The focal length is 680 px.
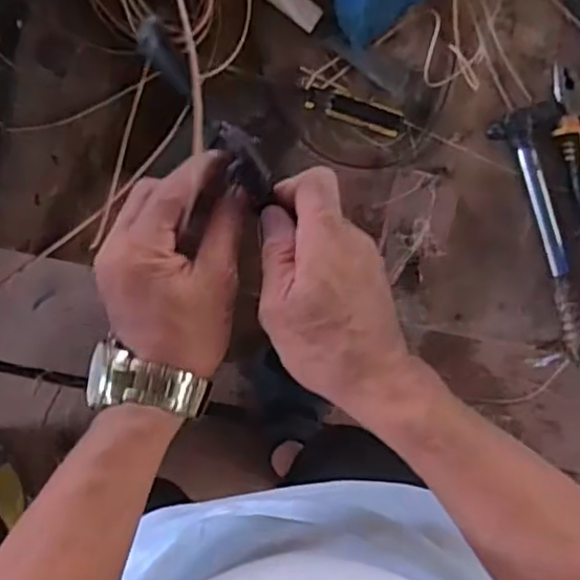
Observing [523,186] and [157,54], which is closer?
[157,54]

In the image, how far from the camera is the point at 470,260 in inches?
24.87

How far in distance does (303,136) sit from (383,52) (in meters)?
0.102

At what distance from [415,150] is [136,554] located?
0.407m

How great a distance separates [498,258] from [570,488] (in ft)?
1.045

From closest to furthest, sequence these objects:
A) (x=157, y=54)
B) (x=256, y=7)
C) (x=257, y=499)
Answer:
(x=157, y=54), (x=257, y=499), (x=256, y=7)

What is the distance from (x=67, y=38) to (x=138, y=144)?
0.349ft

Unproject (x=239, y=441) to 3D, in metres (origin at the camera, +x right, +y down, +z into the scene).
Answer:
(-0.097, 0.290, 1.298)

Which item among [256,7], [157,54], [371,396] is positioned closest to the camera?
[371,396]

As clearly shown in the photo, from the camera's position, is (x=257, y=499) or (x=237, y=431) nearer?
(x=257, y=499)

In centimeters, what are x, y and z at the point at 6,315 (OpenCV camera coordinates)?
(-47.7, 4.3, 114.3)

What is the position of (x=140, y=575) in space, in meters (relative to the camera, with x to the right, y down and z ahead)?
(-0.098, 0.187, 0.437)

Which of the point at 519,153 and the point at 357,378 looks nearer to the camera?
the point at 357,378

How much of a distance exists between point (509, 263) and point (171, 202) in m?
0.365

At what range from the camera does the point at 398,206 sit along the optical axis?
0.614m

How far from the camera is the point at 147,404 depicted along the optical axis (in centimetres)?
36.9

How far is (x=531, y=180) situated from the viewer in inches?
24.28

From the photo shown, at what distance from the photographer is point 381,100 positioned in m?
0.623

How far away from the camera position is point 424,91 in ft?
2.048

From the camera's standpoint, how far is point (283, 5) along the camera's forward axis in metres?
0.594

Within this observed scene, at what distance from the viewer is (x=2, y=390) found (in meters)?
1.381

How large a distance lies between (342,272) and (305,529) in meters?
0.197

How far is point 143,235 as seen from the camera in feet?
1.241
